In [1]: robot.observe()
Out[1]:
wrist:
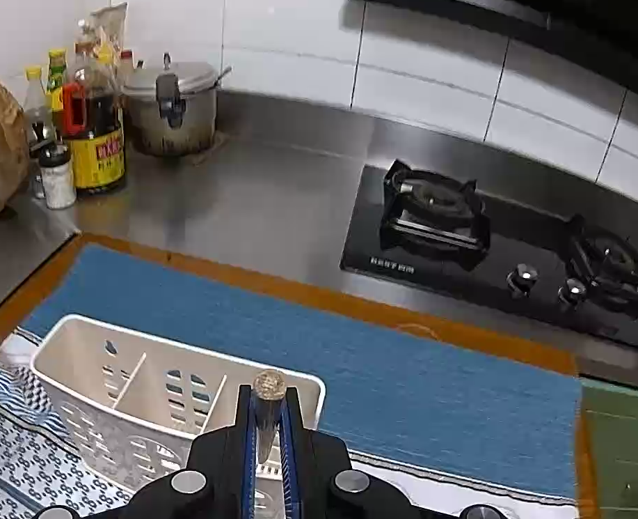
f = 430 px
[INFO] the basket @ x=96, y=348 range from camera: 0.29 m
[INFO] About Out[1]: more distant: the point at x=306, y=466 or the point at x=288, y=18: the point at x=288, y=18
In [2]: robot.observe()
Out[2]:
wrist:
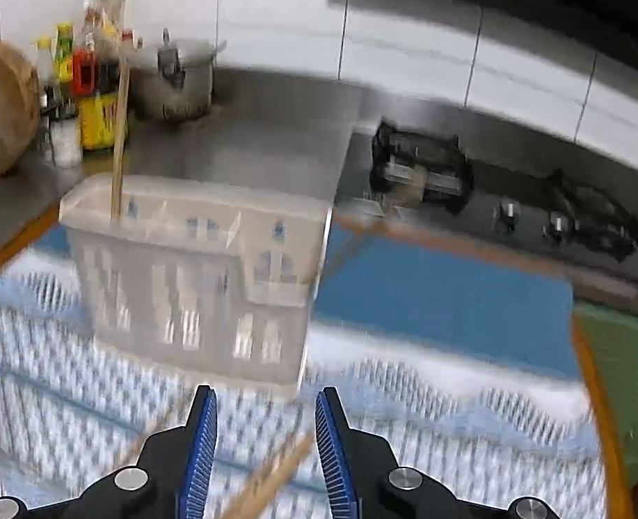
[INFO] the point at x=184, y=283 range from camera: 0.28 m
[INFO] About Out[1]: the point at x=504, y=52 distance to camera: 0.83 m
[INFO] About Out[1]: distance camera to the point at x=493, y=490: 0.35 m
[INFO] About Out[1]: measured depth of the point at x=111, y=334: 0.28 m
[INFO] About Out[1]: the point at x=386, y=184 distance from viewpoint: 0.89 m
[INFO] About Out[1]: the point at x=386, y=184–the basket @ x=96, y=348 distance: 0.71 m
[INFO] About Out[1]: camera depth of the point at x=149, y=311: 0.48 m
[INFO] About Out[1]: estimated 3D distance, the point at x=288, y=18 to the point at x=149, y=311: 0.75 m
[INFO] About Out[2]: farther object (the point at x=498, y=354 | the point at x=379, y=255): the point at x=379, y=255
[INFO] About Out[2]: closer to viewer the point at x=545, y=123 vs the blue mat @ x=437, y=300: the blue mat @ x=437, y=300
